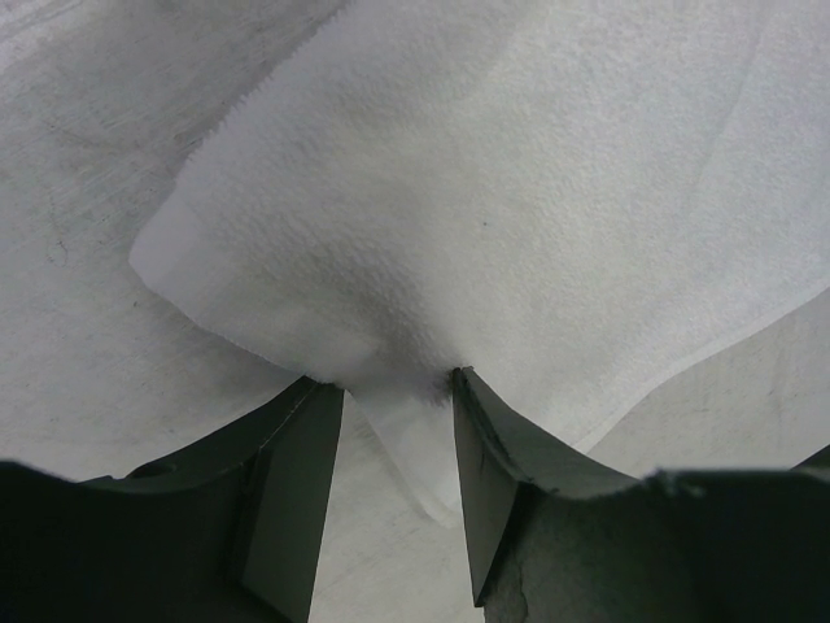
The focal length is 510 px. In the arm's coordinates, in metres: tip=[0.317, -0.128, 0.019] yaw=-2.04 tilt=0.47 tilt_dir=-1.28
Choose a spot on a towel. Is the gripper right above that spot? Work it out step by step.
Towel: pixel (560, 197)
Spot straight below the gripper: (391, 369)
Error right in the picture ≈ 0.053 m
Error up in the picture ≈ 0.045 m
Picture right, in the arm's axes = (cos(yaw), sin(yaw)) = (cos(-2.04), sin(-2.04)) = (-0.452, -0.892)
Picture up, in the arm's axes = (-sin(yaw), cos(yaw)) = (0.892, -0.452)
Move = error right × picture right + error up × picture up = 0.053 × (-0.452, -0.892) + 0.045 × (0.892, -0.452) = (0.016, -0.068) m
Target = tip + move = (0.317, -0.128) + (0.016, -0.068) = (0.333, -0.196) m
Length of the move = √(0.016² + (-0.068)²) = 0.070 m
Lined up (within 0.02 m)? 0.070 ≥ 0.02, so no
